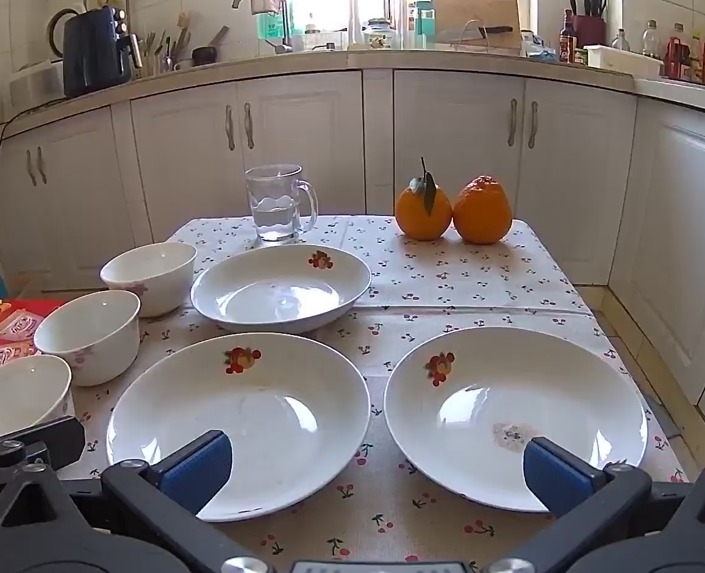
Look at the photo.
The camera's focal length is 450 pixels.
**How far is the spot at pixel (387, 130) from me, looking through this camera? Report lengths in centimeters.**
125.9 centimeters

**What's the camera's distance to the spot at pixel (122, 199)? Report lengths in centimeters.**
141.0 centimeters

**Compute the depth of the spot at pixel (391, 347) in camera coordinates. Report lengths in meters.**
0.394 meters

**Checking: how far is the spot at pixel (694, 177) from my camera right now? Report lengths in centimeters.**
86.2 centimeters

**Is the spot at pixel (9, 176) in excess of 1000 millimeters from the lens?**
yes

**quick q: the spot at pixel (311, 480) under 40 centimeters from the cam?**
yes

